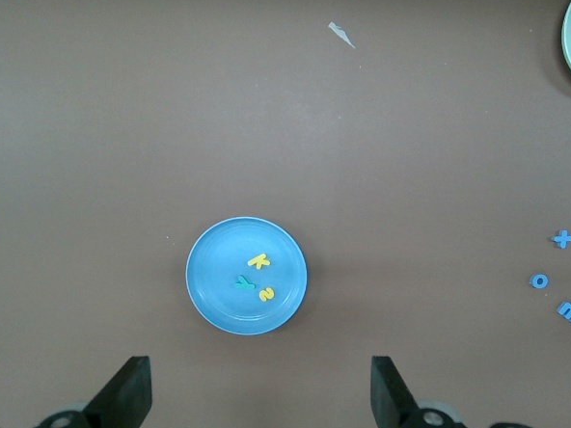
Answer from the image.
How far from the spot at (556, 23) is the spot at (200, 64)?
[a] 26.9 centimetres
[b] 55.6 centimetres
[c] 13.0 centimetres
b

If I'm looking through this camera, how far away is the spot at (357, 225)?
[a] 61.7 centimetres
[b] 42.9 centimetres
a

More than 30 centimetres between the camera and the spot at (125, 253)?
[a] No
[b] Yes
b

